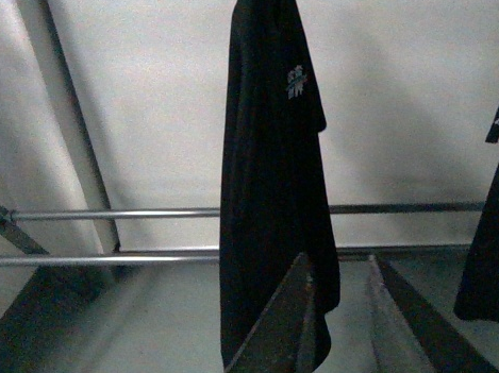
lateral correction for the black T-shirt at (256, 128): left
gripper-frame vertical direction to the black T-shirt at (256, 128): down
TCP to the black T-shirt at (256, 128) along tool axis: 21.0 centimetres
